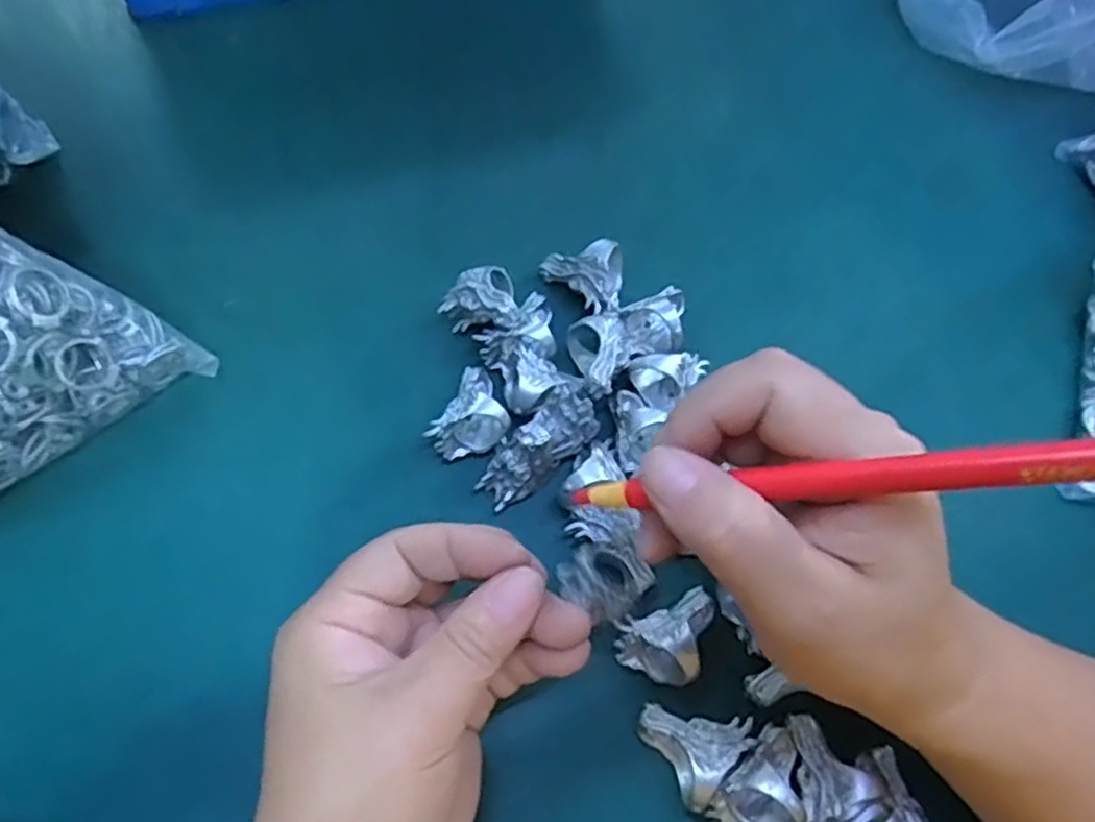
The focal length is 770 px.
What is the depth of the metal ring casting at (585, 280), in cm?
35.4
